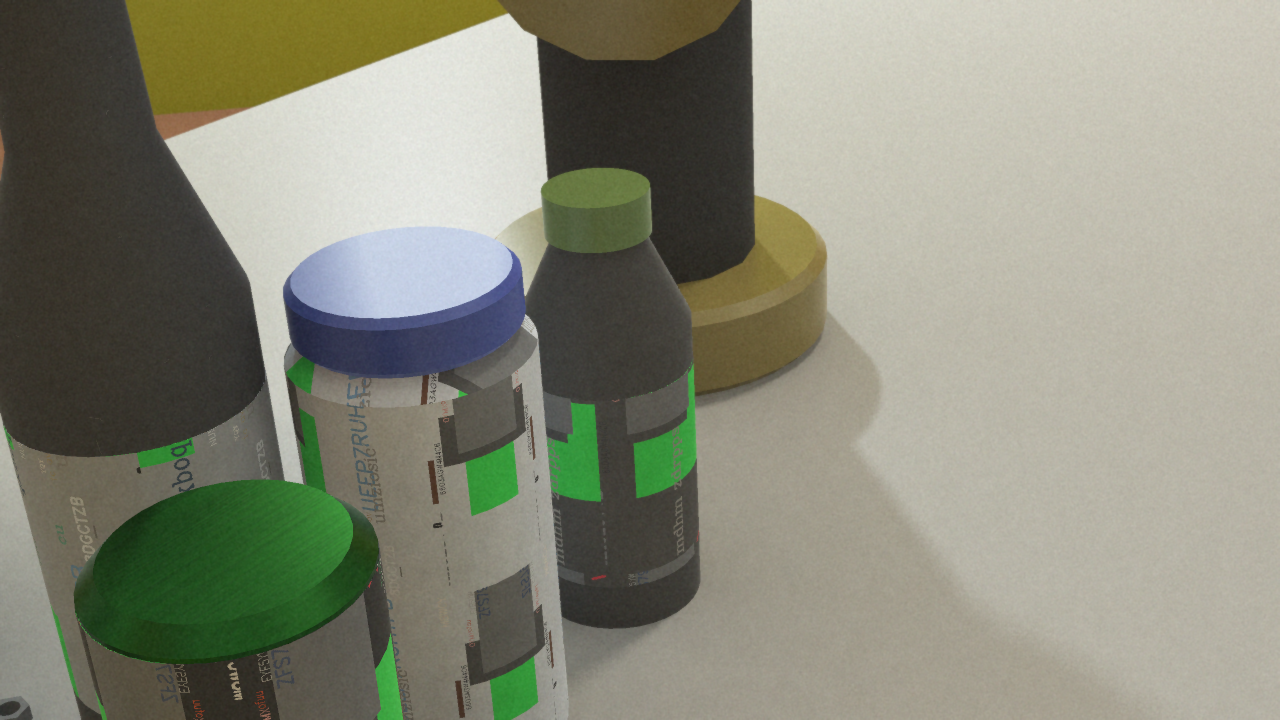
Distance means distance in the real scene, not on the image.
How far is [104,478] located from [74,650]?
56mm

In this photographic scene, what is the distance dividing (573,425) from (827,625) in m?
0.10

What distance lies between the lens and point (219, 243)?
0.36 m

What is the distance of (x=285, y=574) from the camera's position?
0.27 meters

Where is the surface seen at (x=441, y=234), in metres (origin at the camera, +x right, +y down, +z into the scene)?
(-0.049, -0.031, 0.393)

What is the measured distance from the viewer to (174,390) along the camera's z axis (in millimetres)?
350

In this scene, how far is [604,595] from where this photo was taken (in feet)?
1.55

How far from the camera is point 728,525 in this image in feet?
1.72

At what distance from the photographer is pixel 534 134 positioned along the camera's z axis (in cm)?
86.9

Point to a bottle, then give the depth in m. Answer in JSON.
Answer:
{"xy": [615, 404], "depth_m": 0.441}

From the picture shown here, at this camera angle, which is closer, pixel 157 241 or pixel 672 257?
pixel 157 241

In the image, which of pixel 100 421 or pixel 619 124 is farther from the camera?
pixel 619 124

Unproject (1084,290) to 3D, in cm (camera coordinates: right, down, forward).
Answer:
(18.5, -2.9, 66.6)

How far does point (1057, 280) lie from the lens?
2.218ft

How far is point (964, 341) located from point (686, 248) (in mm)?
119

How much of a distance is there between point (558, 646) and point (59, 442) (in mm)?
137

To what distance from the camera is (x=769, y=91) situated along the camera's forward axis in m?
0.92

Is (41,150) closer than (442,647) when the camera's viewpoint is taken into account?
Yes
